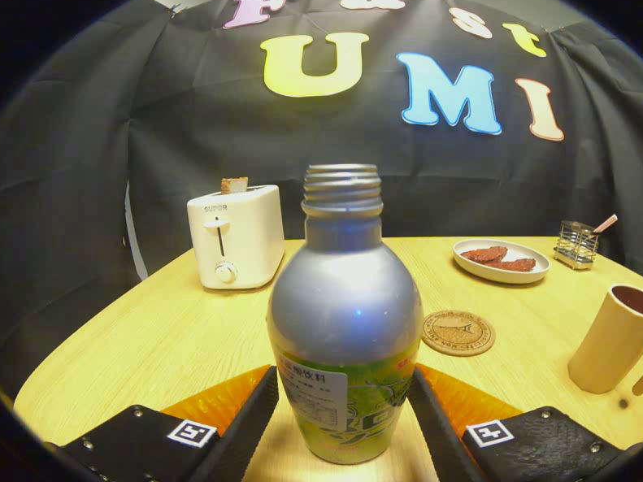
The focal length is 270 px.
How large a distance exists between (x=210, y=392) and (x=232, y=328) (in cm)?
18.4

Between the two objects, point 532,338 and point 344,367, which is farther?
point 532,338

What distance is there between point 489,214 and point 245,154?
28.40 inches

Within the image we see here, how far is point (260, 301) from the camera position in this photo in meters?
0.330

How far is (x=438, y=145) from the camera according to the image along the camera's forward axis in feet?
2.082

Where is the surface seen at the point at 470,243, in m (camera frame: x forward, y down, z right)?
(0.489, 0.000, 0.305)

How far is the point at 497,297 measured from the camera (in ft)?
1.012

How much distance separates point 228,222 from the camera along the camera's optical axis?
32.3 centimetres

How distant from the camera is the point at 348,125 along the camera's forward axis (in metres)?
0.623

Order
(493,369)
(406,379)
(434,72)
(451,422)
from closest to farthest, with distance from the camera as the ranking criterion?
(451,422) → (406,379) → (493,369) → (434,72)

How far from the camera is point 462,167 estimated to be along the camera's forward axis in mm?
651

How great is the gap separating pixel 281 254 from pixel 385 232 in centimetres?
34.4

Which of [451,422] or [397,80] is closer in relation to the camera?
[451,422]

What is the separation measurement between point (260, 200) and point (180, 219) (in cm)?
47.1

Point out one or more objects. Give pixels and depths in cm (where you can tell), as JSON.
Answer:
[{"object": "silver bottle", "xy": [344, 310], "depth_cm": 8.1}, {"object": "beige cup", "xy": [619, 336]}, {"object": "wooden table", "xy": [143, 344], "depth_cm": 23.2}, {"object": "white plate", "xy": [501, 271], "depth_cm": 34.4}, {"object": "white toaster", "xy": [236, 236], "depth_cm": 33.4}, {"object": "small wire holder", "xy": [576, 244]}]

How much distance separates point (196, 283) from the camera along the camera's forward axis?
392 mm

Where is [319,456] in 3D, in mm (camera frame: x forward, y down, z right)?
(113, 153, -6)

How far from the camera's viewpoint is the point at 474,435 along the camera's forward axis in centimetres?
5.1
